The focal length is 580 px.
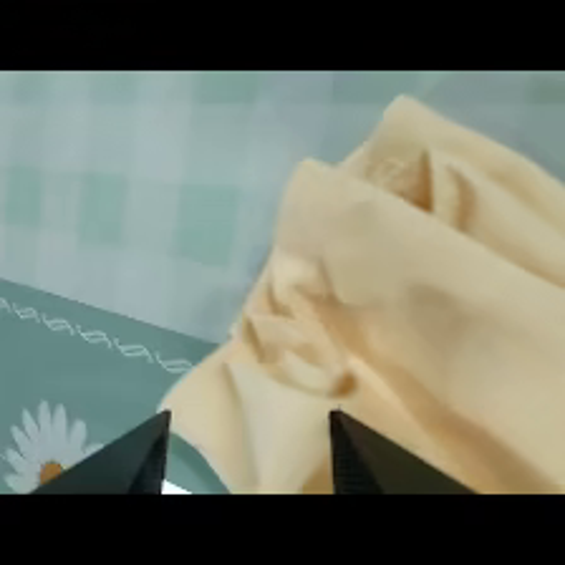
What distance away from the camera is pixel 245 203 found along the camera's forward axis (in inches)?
11.29

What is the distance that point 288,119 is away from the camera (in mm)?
268

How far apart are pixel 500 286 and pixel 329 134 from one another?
0.10 meters

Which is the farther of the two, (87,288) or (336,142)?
(87,288)

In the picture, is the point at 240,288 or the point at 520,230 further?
the point at 240,288

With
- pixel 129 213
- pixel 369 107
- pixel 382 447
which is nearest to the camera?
pixel 382 447

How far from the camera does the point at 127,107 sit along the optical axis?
329mm

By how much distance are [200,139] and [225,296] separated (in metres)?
0.08

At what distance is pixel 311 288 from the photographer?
25.4 cm

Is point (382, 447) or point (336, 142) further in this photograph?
point (336, 142)

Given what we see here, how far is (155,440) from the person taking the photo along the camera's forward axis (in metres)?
0.17

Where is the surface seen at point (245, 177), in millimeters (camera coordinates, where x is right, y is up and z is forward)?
(0, 67, 285)

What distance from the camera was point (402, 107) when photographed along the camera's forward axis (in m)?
0.23

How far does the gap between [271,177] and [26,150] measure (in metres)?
0.20

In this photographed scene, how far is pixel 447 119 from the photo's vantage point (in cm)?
22.3

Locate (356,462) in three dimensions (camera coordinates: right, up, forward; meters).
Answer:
(0.032, -0.042, 0.164)

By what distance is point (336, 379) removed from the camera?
0.25m

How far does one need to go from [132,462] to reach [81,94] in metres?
0.27

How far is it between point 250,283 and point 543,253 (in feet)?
0.44

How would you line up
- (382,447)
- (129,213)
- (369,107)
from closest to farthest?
(382,447)
(369,107)
(129,213)

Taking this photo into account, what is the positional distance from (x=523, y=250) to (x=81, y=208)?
0.26 meters

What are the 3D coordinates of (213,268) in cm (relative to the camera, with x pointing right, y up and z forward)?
(-1.7, 2.4, 30.3)

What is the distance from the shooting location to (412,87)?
0.23 m
